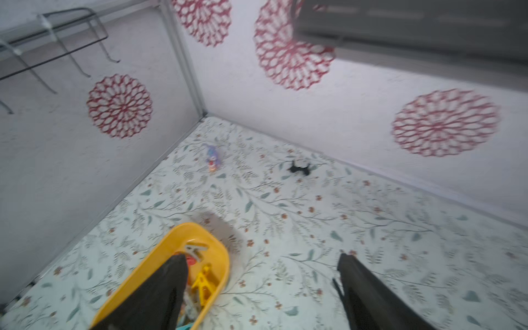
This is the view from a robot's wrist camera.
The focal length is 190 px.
Operator: Could you tell me how far to the left or right the clothespins seen at (204,282) is from the fingers? Give it in cm.
Robot: left: 12.3
Operator: Suppose you drive the end effector forward by 9 cm. Would you still come up short of the clothespins seen at (204,282)?
Robot: yes
Operator: Figure out if the end effector must move up or down in its own image frame to point at the clothespins seen at (204,282).
Robot: down
